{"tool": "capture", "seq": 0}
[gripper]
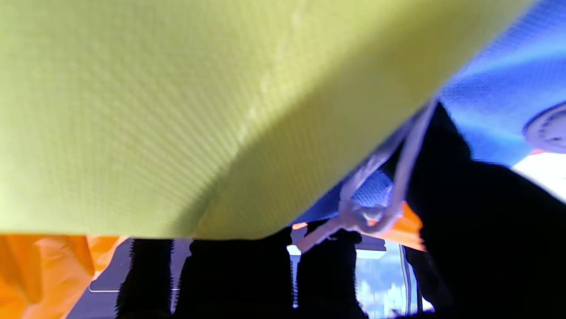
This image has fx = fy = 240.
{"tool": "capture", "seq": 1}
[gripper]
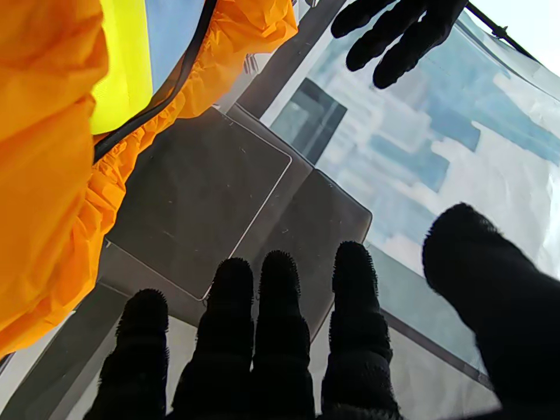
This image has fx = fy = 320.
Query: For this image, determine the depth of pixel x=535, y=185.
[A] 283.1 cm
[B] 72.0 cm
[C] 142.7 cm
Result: [B]
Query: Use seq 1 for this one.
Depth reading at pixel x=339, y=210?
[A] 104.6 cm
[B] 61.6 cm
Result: [B]
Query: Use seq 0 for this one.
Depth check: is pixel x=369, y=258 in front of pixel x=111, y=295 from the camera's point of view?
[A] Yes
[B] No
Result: [B]
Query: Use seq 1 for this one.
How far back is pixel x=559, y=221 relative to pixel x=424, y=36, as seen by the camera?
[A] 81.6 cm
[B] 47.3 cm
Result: [B]
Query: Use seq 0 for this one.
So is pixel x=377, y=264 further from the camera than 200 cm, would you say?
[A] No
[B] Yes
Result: [A]
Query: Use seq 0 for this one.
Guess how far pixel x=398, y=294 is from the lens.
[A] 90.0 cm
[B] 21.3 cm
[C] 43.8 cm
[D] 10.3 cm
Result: [A]
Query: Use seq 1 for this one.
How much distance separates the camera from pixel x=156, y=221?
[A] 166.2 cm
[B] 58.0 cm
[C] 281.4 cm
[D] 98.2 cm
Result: [B]
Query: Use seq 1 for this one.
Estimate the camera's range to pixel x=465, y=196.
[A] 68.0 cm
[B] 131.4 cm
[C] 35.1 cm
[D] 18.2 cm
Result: [A]
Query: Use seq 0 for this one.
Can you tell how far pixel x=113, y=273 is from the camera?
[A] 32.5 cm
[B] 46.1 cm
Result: [B]
